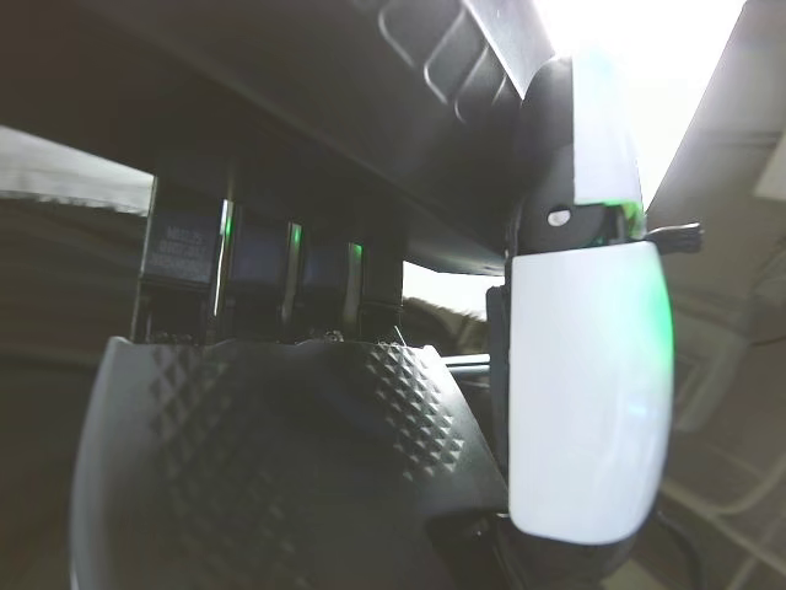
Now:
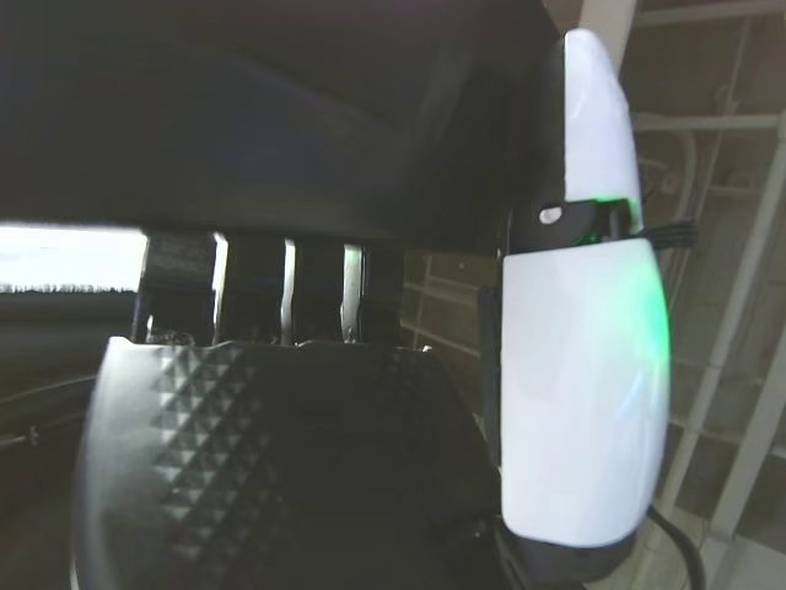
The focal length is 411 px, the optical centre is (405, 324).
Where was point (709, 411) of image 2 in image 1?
out of view
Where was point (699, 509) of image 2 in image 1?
out of view
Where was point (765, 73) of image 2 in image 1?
out of view
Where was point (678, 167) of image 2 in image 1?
out of view
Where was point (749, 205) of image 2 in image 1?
out of view
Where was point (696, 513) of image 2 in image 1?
out of view
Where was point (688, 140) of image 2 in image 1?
out of view
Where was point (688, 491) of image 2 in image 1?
out of view
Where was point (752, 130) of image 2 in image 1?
out of view
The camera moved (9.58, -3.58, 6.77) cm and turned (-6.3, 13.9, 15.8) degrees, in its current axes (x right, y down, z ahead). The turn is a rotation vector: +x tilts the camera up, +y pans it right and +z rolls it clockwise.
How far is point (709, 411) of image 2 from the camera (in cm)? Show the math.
Same point in image 1: out of view, so can't triangulate
Depth by eye ≈ 188.4 cm
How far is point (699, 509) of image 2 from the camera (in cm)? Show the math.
Same point in image 1: out of view, so can't triangulate
Depth by eye ≈ 196.3 cm
